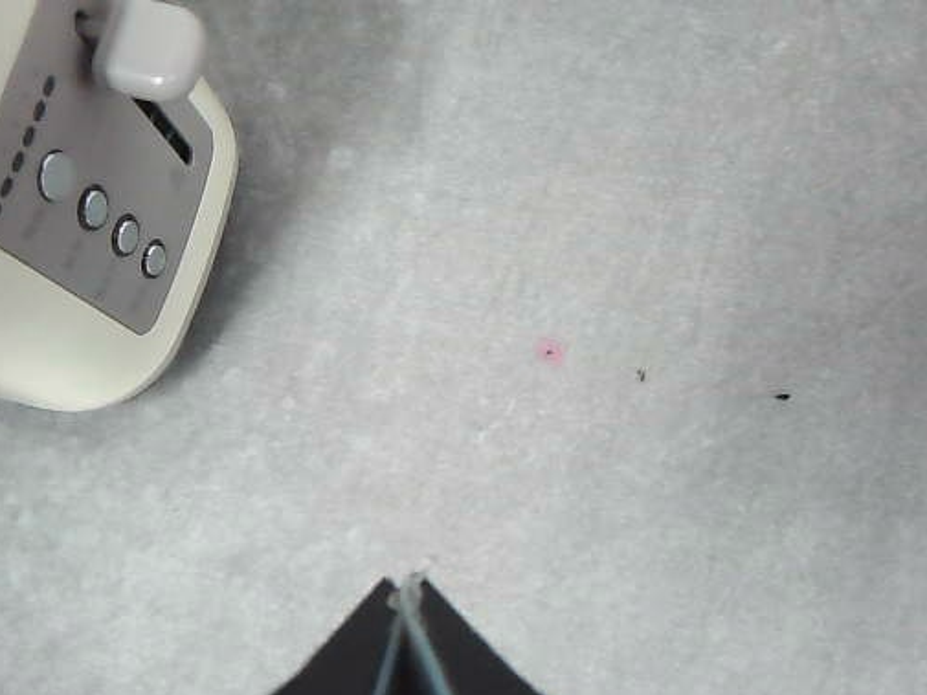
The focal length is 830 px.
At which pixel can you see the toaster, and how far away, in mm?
(17, 237), 229 mm

